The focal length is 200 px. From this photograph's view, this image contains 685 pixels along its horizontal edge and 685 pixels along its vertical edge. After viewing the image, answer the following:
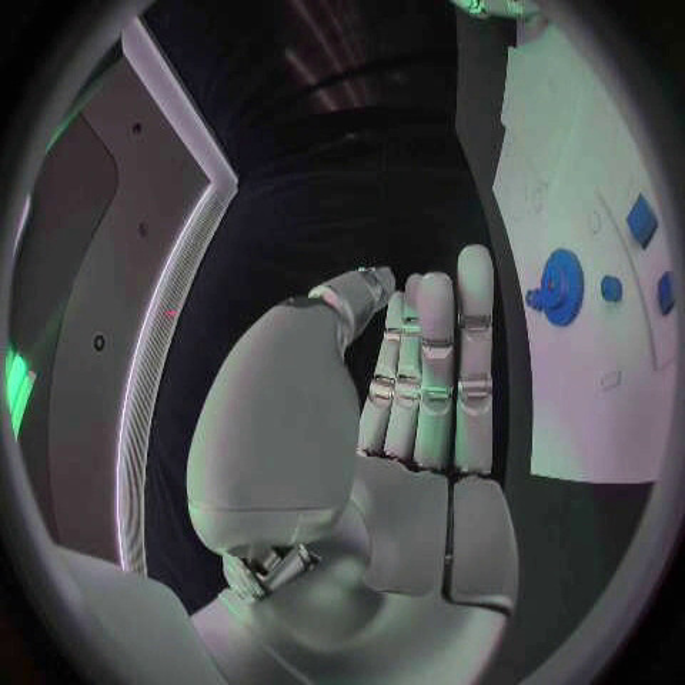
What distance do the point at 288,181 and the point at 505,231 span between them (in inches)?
46.78

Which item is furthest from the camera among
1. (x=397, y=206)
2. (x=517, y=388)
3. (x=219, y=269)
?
(x=219, y=269)

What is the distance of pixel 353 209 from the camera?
79.3cm

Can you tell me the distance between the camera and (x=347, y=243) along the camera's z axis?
750 mm

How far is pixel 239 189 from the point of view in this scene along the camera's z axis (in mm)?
1260

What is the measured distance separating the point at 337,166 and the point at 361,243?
52.9 centimetres

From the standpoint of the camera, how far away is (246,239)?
39.17 inches

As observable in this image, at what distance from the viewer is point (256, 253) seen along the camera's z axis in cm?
92.4

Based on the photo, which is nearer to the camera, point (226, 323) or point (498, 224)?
point (498, 224)

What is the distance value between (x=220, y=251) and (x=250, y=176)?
2.152ft

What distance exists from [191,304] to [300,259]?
0.841 metres

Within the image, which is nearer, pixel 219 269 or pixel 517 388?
pixel 517 388

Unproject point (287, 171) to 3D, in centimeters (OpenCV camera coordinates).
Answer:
(-38.3, -91.1, 106.6)

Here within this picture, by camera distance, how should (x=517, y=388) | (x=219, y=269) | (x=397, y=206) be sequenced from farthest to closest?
(x=219, y=269), (x=397, y=206), (x=517, y=388)

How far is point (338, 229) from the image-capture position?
0.786 meters

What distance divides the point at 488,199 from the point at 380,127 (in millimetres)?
958

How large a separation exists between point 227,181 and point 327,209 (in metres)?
1.073

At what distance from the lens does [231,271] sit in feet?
3.137

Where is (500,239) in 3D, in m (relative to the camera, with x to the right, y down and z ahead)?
(0.296, -0.161, 0.282)

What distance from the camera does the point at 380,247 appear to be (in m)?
0.692

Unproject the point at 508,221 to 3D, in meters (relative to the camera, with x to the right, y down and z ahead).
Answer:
(0.264, -0.158, 0.225)

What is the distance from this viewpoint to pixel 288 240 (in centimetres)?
86.6
